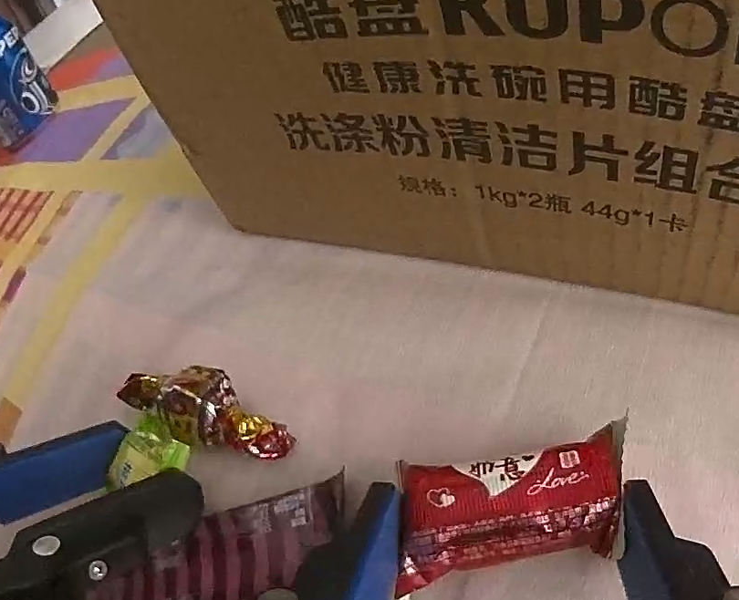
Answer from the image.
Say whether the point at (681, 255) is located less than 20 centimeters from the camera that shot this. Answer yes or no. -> yes
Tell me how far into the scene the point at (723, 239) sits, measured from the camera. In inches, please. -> About 4.3 inches.
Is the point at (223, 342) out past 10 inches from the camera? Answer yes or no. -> no
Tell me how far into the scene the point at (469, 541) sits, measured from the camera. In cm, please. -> Close to 10.8 centimeters.
